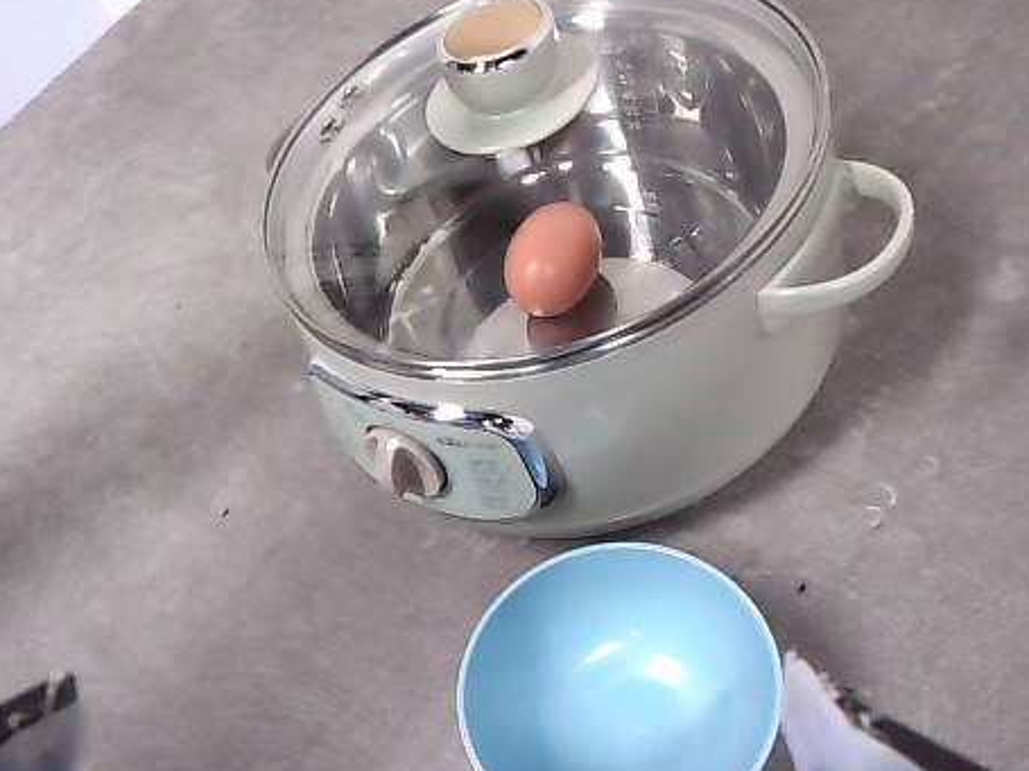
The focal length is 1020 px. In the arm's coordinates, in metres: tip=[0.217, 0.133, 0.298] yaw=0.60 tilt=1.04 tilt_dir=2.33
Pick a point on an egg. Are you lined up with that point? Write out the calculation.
Egg: at (550, 265)
Spot straight below the gripper: below the image
Offset right in the image ~ 0.001 m
Offset up in the image ~ 0.306 m
Image right, in the arm's axes = (cos(yaw), sin(yaw)) = (cos(0.60), sin(0.60)) = (0.825, 0.565)
Image up, in the arm's axes = (-sin(yaw), cos(yaw)) = (-0.565, 0.825)
Move = offset right * image right + offset up * image up = 0.001 * (0.825, 0.565) + 0.306 * (-0.565, 0.825) = (-0.172, 0.253) m
Goal = tip + move = (0.217, 0.133) + (-0.172, 0.253) = (0.045, 0.386) m
Length of the move = sqrt((-0.172)**2 + 0.253**2) = 0.306 m
Lined up (within 0.02 m)? 0.306 >= 0.02, so no
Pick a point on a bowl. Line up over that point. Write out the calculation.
Bowl: at (620, 679)
Spot straight below the gripper: below the image
Offset right in the image ~ 0.007 m
Offset up in the image ~ 0.139 m
Image right, in the arm's axes = (cos(yaw), sin(yaw)) = (cos(0.60), sin(0.60)) = (0.825, 0.565)
Image up, in the arm's axes = (-sin(yaw), cos(yaw)) = (-0.565, 0.825)
Move = offset right * image right + offset up * image up = 0.007 * (0.825, 0.565) + 0.139 * (-0.565, 0.825) = (-0.073, 0.119) m
Goal = tip + move = (0.217, 0.133) + (-0.073, 0.119) = (0.144, 0.252) m
Length of the move = sqrt((-0.073)**2 + 0.119**2) = 0.140 m
Lined up before the move (within 0.02 m)? 0.140 >= 0.02, so no
